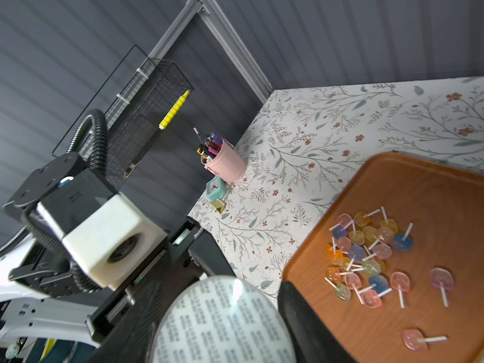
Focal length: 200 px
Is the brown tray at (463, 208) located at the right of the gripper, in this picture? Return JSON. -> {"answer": true}
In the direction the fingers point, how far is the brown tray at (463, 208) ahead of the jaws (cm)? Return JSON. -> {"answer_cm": 16.7}
